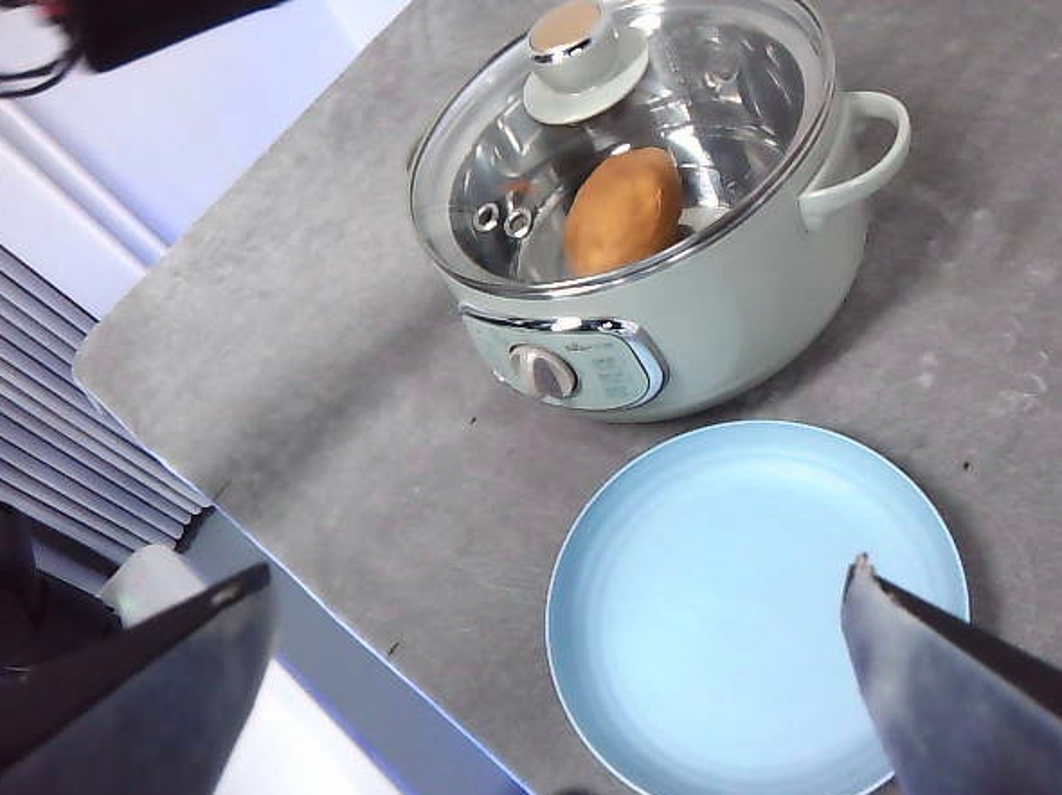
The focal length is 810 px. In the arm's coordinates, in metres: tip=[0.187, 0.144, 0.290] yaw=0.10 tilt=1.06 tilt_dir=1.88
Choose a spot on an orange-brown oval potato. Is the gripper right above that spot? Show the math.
Orange-brown oval potato: at (625, 209)
Spot straight below the gripper: below the image
Error right in the image ≈ -0.022 m
Error up in the image ≈ 0.309 m
Image right, in the arm's axes = (cos(yaw), sin(yaw)) = (cos(0.10), sin(0.10)) = (0.995, 0.100)
Image up, in the arm's axes = (-sin(yaw), cos(yaw)) = (-0.100, 0.995)
Move = error right * image right + error up * image up = -0.022 * (0.995, 0.100) + 0.309 * (-0.100, 0.995) = (-0.053, 0.305) m
New position = tip + move = (0.187, 0.144) + (-0.053, 0.305) = (0.134, 0.449) m
Distance to move = sqrt((-0.053)^2 + 0.305^2) = 0.310 m
Lined up (within 0.02 m)? 0.310 >= 0.02, so no
